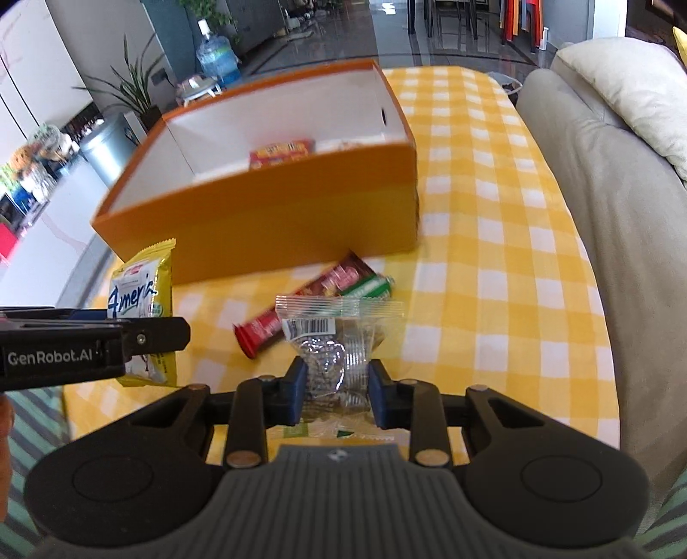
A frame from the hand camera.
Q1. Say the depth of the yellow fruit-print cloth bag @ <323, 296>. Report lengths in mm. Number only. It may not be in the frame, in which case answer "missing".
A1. missing

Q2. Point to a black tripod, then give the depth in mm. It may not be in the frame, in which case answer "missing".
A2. missing

